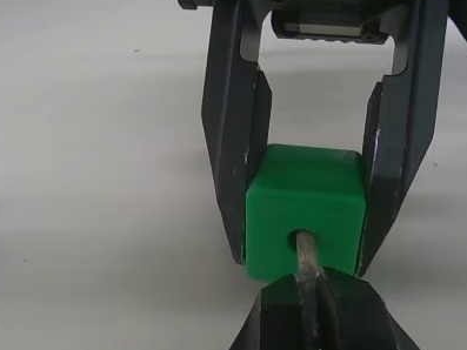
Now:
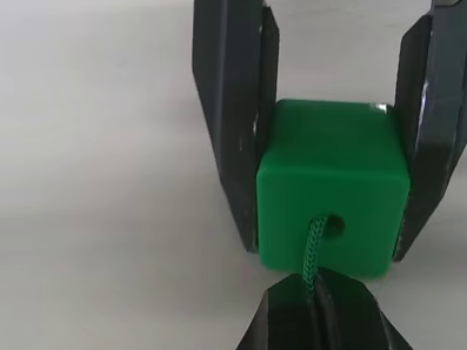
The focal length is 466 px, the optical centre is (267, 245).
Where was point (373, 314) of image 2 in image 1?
on the gripper
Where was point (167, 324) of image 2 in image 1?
[170, 323]
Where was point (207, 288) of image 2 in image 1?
[206, 296]
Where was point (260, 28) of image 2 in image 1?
[254, 85]
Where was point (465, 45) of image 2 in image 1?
[413, 105]
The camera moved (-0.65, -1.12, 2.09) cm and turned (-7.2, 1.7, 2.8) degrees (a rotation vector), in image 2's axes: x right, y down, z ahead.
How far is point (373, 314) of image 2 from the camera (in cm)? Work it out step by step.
In image 1: it moves with the camera, so can't triangulate
Depth ≈ 7.6 cm
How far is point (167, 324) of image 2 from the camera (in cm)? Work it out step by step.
In image 1: (170, 323)
Lens distortion: small
Corrected for the turn = (170, 323) rotated by (7.2, -1.7, -2.8) degrees = (159, 269)
Shift in y = 269 - 324 = -55 px
Pixels from centre = 269 - 245 = 24 px
Depth = (focal length * move down - pixels from centre * move ahead) / shift = (466 * (-1.12) - 24 * 2.09) / (-55) = (-521.92 - 50.16) / (-55) = -572.08 / (-55) = 10.4 cm
